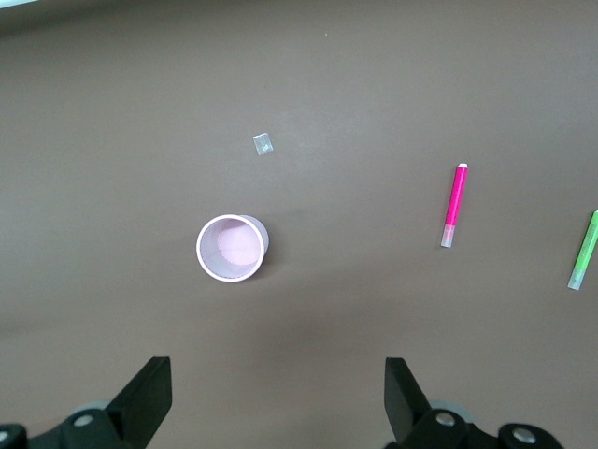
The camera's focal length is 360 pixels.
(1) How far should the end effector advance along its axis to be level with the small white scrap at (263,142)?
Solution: 40.7 cm.
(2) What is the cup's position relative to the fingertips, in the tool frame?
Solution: Left by 9.5 cm / up by 0.6 cm / forward by 39.5 cm.
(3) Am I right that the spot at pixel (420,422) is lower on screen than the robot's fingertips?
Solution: Yes.
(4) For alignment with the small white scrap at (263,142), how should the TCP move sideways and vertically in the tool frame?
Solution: Left by 5.0 cm / up by 15.9 cm.
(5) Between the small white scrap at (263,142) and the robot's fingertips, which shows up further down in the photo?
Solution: The robot's fingertips.
